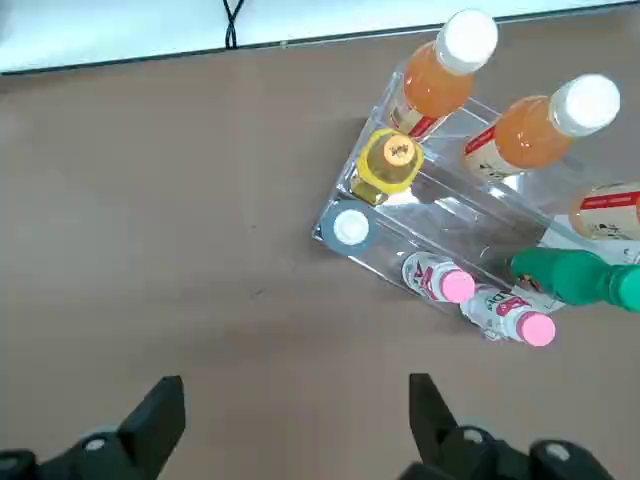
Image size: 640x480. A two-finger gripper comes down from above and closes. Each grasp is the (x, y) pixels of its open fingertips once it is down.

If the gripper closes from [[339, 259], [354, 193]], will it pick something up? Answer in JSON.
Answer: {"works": false, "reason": "blocked"}

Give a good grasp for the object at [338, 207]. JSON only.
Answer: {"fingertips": [[316, 229], [385, 221]]}

